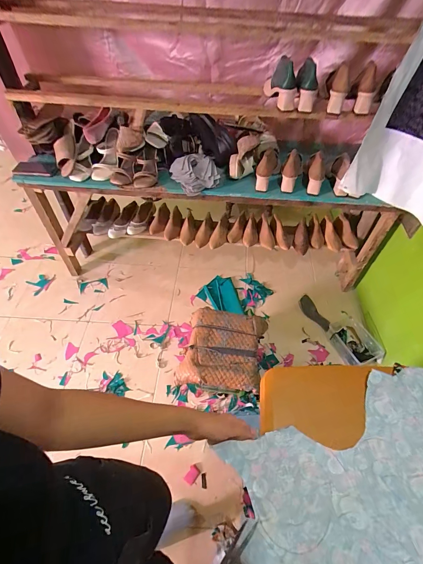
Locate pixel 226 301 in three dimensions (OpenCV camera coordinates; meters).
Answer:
(0.089, 0.115, 1.607)

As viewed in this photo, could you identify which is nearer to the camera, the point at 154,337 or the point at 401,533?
the point at 401,533

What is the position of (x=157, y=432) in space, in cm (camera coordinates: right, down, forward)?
(-8.2, 23.2, 42.7)

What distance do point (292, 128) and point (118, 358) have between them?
139.7cm

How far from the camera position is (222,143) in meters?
1.249

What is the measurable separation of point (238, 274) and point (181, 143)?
75.3 cm

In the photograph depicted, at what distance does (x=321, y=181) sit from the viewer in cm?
112.8

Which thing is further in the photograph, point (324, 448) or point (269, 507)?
point (324, 448)

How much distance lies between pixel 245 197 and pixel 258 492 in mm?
996

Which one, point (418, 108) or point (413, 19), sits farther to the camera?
point (413, 19)

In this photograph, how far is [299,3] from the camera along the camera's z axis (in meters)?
1.126

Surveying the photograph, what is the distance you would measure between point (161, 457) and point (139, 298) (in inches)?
32.15

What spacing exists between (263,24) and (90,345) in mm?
1506

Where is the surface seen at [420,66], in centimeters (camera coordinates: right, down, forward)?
(64.6, -66.2, 88.5)

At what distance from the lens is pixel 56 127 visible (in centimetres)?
122.7

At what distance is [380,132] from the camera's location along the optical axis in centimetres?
99.0

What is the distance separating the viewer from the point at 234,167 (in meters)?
1.178

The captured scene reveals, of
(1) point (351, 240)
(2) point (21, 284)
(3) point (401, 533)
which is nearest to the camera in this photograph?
(3) point (401, 533)

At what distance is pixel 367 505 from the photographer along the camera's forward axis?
1.390 feet

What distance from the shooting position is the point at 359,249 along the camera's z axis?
4.920 ft

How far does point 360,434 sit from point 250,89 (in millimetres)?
1307

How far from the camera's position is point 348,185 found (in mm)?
1086

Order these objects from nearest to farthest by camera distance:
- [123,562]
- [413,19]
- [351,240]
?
[123,562] < [413,19] < [351,240]
